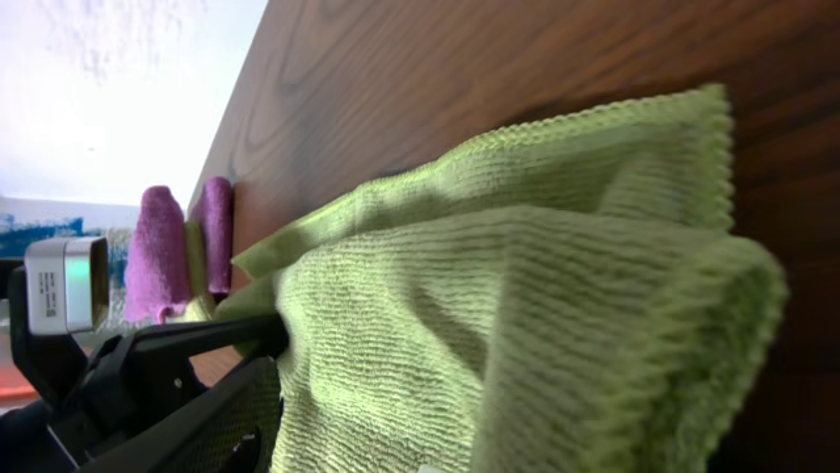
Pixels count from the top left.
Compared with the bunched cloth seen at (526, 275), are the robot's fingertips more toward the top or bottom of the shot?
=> bottom
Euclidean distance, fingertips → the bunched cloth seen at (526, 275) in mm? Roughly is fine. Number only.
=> 37
